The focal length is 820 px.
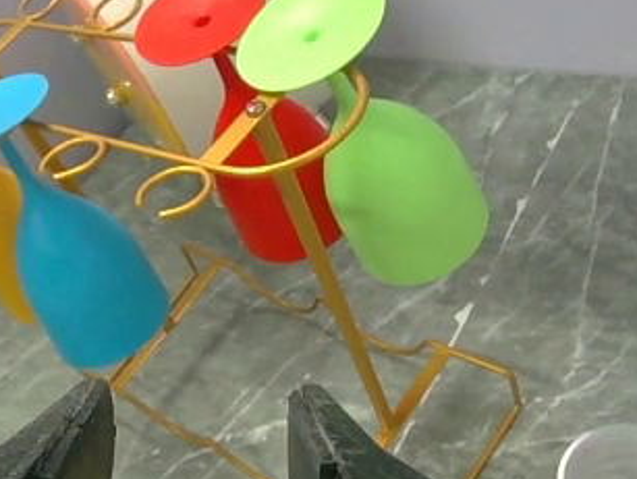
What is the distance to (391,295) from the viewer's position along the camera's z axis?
707 mm

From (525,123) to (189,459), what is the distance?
0.433 meters

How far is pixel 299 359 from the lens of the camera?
69.3cm

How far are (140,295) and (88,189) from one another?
0.484 m

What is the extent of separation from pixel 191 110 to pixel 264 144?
1.143 ft

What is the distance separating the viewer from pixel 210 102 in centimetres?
72.0

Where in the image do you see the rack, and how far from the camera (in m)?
(322, 260), 0.445 m

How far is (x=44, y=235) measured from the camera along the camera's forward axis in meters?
0.463

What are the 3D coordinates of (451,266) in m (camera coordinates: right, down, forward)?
(0.075, 0.016, 0.479)

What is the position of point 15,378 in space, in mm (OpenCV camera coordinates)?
(-303, 139, 784)

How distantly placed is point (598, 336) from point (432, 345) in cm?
12.2

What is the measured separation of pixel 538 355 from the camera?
627 millimetres

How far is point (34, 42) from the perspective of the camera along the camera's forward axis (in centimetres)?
90.8

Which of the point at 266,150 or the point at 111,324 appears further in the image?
the point at 111,324

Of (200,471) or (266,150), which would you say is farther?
(200,471)

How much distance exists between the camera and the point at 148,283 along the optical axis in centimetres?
50.5

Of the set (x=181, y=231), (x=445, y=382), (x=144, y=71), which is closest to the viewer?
(x=445, y=382)

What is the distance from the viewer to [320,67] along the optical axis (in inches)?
14.72
